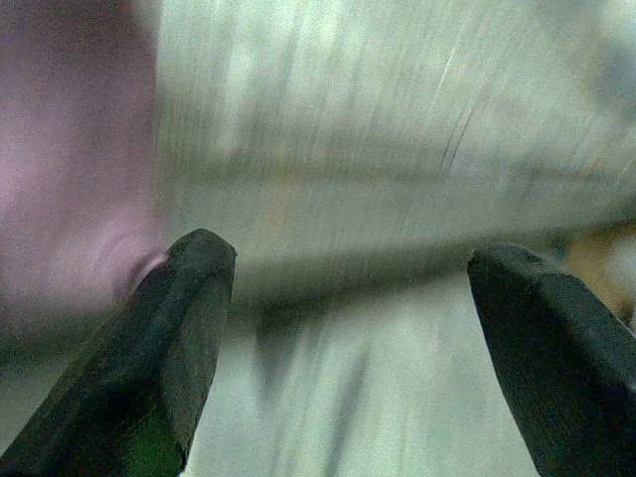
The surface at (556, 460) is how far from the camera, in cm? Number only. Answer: 6.8
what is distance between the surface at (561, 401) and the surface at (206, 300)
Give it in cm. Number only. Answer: 6.3
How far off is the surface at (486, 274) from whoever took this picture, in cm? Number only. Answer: 9.2
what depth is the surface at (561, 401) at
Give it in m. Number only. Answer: 0.066
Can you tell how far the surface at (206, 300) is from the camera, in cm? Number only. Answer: 7.7
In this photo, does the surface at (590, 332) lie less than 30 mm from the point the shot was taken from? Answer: no
